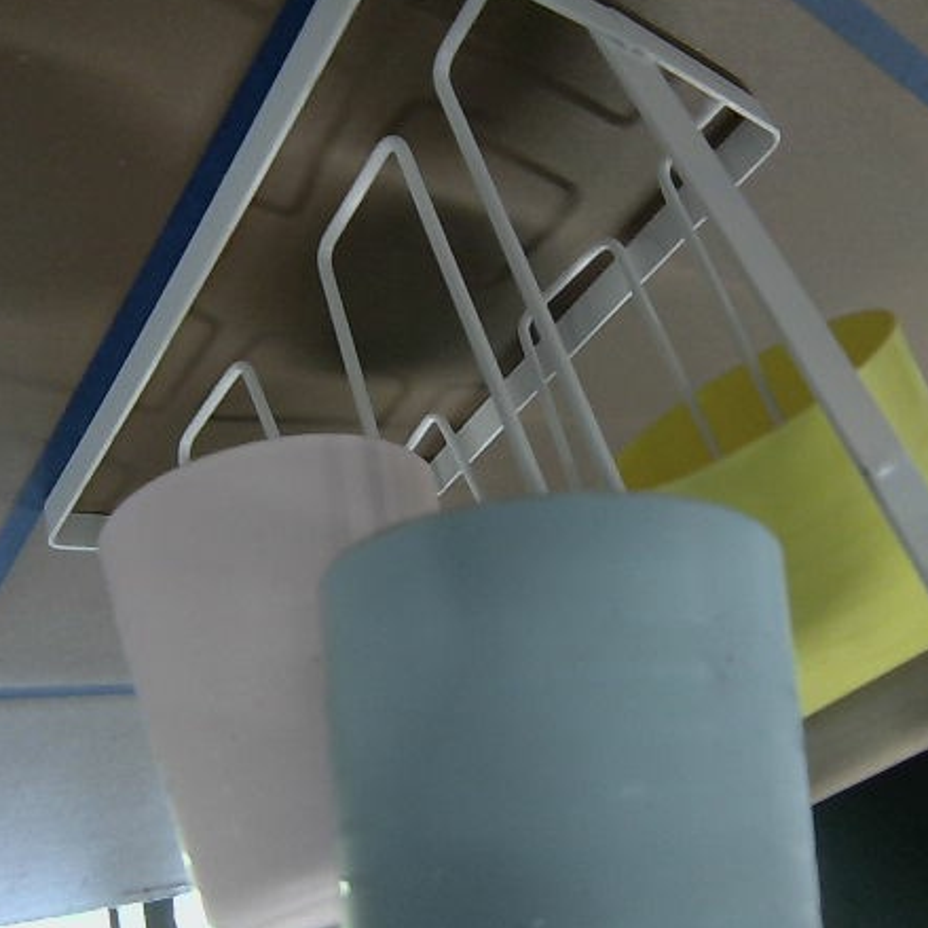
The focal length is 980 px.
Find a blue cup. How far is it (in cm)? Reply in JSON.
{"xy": [565, 724], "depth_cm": 10.7}
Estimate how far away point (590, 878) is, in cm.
10.2
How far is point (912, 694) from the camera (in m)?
0.158
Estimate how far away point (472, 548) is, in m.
0.115
